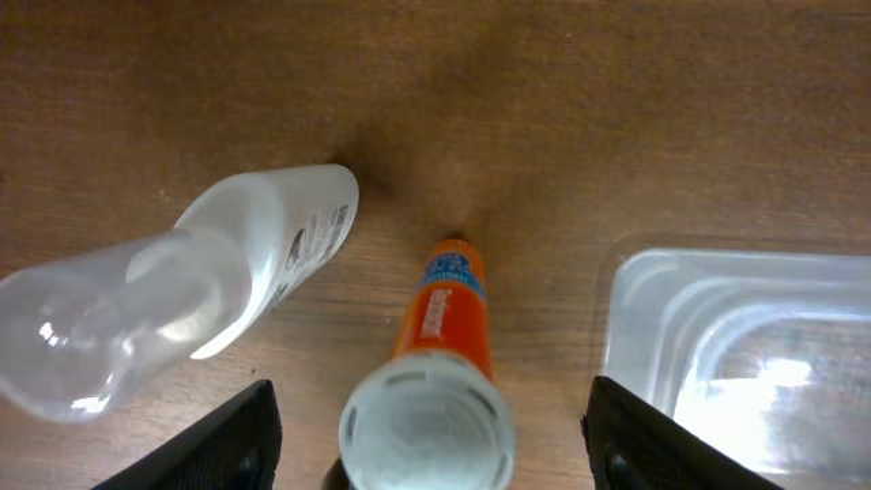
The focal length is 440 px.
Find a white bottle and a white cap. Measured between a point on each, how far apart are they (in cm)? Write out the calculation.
White bottle: pixel (138, 305), depth ≈ 8.5 cm
White cap: pixel (428, 422), depth ≈ 8.3 cm
Gap across the image ≈ 6.0 cm
Depth gap = 8.5 - 8.3 = 0.2 cm
Total distance = √(gap across the image² + depth gap²) = √(6.0² + 0.2²) = 6.0 cm
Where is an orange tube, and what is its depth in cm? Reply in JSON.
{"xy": [445, 321], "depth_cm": 11.4}
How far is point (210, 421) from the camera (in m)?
0.074
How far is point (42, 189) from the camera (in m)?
0.227
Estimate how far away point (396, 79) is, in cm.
20.0
